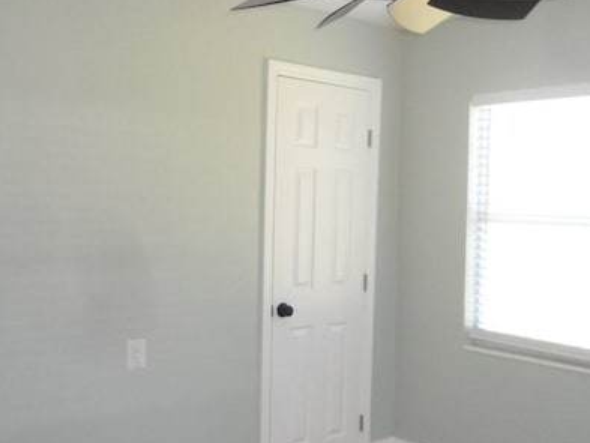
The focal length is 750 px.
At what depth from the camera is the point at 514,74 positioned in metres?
3.71

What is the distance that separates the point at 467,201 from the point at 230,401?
5.22 feet

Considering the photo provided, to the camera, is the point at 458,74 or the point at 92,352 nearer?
the point at 92,352

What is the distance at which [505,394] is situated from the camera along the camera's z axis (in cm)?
375

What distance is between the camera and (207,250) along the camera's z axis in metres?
3.54

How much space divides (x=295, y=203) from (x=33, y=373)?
1479mm

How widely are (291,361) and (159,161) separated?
48.9 inches

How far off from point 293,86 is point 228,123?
0.43 meters

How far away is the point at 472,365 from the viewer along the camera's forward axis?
392 centimetres

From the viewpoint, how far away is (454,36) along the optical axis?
4.01m

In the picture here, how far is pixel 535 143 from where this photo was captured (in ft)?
12.0

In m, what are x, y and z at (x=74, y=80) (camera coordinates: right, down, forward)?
(-0.88, -0.56, 3.12)

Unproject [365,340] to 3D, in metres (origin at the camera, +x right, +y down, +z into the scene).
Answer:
(0.39, 0.66, 4.17)

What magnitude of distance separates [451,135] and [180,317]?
1.73 metres

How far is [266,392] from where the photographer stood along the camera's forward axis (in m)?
3.76

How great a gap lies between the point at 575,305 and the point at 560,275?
0.16 meters

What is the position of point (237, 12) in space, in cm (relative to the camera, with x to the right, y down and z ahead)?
(-26, -96, 355)

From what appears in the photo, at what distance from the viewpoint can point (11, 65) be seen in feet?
9.74

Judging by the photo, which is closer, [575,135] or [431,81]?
[575,135]

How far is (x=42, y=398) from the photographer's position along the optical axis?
3.06 meters

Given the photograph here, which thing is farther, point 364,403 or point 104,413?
point 364,403
